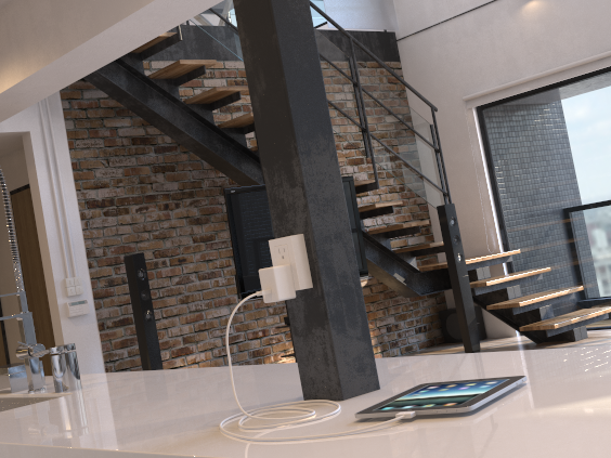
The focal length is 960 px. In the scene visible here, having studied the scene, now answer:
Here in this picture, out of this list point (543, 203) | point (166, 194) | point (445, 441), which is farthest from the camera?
point (543, 203)

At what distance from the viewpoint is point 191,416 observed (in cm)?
178

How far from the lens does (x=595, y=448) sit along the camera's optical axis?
104 cm

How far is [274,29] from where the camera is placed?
169 cm

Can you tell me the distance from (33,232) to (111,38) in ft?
10.0

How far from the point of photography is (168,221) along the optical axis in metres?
7.10

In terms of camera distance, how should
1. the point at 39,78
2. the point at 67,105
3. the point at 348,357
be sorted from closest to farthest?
the point at 348,357
the point at 39,78
the point at 67,105

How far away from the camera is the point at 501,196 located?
8569 millimetres

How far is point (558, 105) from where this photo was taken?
26.5 ft

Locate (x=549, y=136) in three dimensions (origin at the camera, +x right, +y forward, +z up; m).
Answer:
(2.03, 8.15, 0.77)

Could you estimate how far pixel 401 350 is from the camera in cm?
857

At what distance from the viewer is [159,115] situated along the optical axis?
6526 mm

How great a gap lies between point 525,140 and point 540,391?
7.12m

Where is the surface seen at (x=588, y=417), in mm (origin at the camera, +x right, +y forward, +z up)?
(343, 1202, -229)

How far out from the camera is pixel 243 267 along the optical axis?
6.31 metres

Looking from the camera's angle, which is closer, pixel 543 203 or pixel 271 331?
pixel 271 331

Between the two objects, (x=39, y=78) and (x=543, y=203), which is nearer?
(x=39, y=78)

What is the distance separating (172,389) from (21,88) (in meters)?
3.59

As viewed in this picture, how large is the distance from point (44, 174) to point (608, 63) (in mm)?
4379

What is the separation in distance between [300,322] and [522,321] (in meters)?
6.47

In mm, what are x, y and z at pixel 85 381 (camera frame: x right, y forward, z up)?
(-680, 2937, -472)

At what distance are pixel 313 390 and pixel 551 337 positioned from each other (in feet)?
20.8

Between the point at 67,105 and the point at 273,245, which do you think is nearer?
the point at 273,245
